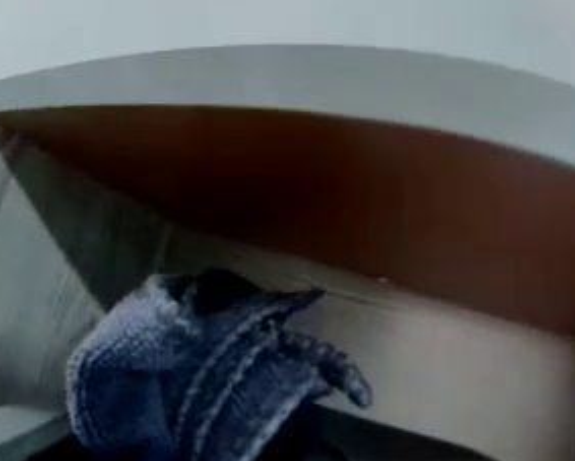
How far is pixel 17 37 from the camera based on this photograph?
305 millimetres

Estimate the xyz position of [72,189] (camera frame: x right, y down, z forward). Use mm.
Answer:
(-83, -17, 100)

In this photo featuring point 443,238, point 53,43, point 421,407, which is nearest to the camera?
point 443,238

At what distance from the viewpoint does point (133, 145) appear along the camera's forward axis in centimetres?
6.6

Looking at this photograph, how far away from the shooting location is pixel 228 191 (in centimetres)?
8.8

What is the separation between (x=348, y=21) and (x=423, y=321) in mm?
206

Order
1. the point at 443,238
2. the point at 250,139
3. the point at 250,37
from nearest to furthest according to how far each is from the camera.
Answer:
the point at 250,139
the point at 443,238
the point at 250,37

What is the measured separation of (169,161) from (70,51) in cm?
33.9

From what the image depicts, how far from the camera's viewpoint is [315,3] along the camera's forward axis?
8.78 inches

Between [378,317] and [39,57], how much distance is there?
45.5 cm

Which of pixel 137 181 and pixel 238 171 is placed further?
pixel 137 181

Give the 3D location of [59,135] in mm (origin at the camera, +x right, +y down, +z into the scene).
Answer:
(-60, -27, 65)

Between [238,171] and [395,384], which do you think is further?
[395,384]

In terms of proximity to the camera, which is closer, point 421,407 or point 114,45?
point 421,407

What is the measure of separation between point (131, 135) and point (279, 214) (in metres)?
0.053

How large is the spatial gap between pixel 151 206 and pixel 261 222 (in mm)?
68

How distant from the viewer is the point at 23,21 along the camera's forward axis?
12.39 inches

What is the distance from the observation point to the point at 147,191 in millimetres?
116

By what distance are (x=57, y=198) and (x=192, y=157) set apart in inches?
2.72

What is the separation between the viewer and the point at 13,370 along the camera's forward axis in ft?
0.269

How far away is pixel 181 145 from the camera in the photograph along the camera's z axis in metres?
0.061

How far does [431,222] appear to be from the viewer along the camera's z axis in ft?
0.227

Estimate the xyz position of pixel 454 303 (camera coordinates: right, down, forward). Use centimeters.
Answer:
(8.5, 3.5, 15.7)
